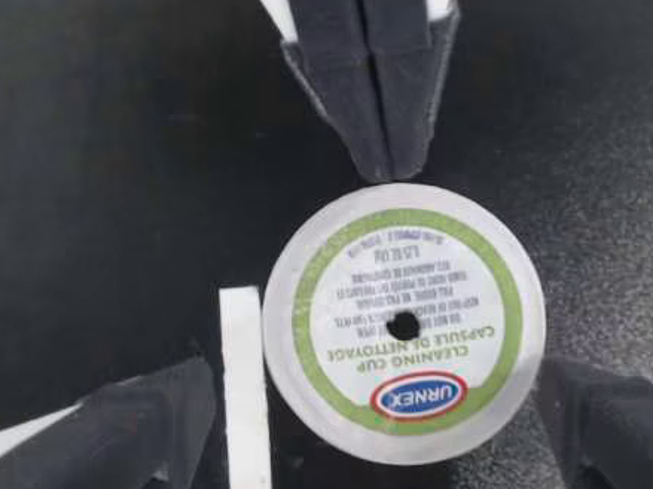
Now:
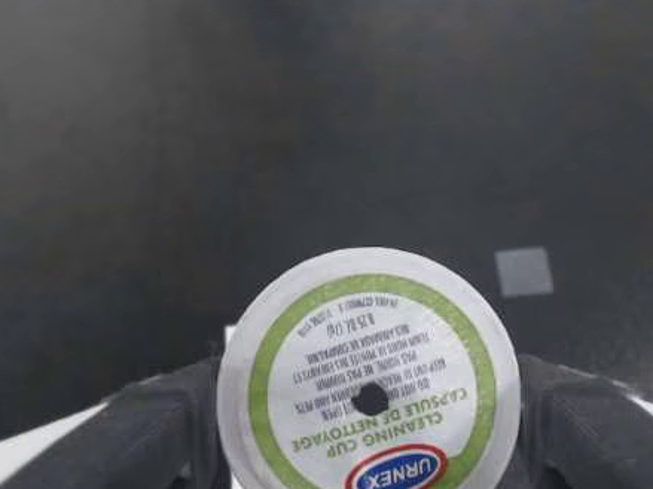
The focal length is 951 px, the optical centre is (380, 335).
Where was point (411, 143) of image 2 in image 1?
out of view
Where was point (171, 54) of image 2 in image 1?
out of view
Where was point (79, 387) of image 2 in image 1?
out of view
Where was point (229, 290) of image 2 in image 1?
[226, 232]
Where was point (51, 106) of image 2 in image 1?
out of view
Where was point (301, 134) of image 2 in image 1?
out of view
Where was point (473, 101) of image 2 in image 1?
out of view
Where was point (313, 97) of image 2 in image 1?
out of view
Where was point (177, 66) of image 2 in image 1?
out of view
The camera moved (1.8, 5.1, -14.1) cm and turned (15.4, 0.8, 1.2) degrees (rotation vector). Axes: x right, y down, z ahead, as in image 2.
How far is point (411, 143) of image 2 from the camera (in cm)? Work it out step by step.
In image 1: out of view, so can't triangulate
Estimated depth ~ 37.1 cm
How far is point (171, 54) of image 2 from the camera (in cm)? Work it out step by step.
In image 1: out of view, so can't triangulate
Estimated depth ~ 38.6 cm
